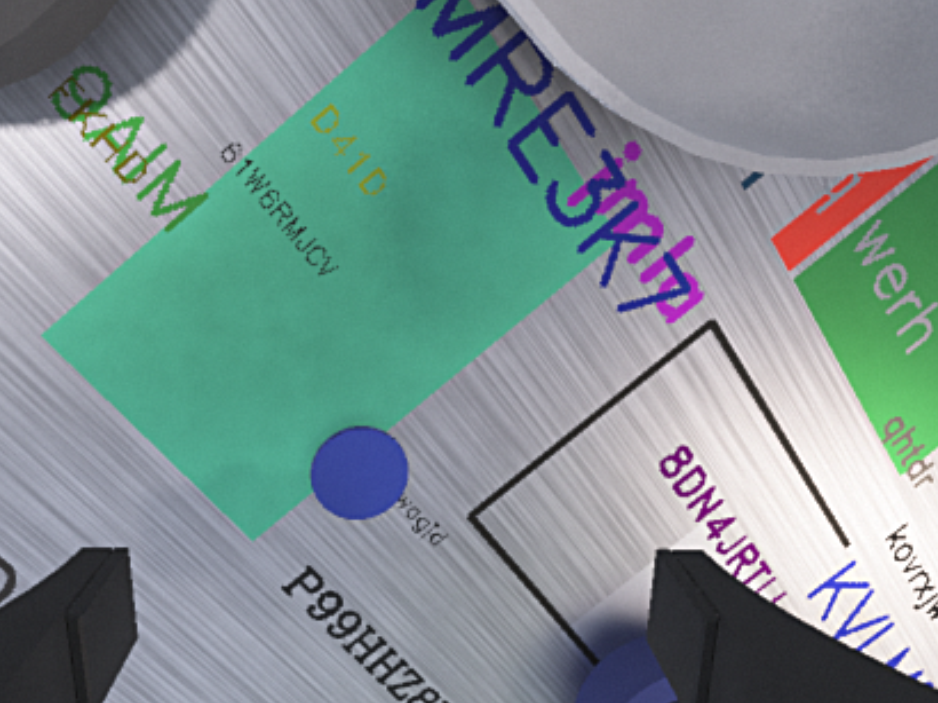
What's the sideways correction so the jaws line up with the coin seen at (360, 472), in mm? left 8
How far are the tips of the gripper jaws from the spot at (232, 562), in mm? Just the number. 88
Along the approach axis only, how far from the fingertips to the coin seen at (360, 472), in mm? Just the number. 76
